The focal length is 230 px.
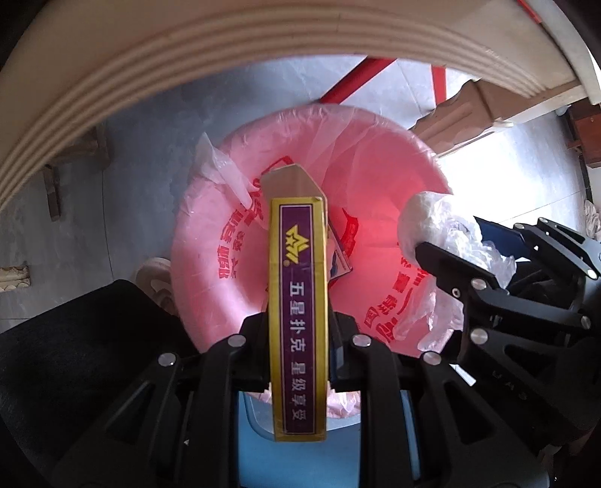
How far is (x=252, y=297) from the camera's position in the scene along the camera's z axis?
29.2 cm

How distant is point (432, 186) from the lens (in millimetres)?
187

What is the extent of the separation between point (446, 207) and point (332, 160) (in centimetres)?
14.2

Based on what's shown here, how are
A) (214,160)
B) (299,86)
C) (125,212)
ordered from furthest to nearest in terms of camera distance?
(299,86) → (125,212) → (214,160)

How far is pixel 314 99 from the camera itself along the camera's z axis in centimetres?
43.5

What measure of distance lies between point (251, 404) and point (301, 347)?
0.35 metres

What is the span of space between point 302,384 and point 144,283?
0.40m

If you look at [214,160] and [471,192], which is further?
[471,192]

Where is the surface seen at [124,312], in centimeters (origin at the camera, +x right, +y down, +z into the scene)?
(-19.1, 7.7, 18.8)

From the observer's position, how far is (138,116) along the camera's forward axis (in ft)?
1.26

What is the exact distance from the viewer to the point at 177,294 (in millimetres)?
146

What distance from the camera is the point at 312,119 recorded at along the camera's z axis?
0.16m

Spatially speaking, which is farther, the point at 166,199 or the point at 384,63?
the point at 166,199

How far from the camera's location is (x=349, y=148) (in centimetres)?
20.0

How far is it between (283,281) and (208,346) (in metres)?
0.12

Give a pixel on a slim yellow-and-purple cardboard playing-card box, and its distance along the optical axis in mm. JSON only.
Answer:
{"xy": [299, 312], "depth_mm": 70}

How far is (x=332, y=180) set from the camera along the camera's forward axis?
0.28 m

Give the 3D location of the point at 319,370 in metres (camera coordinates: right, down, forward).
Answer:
(0.006, 0.041, 0.066)
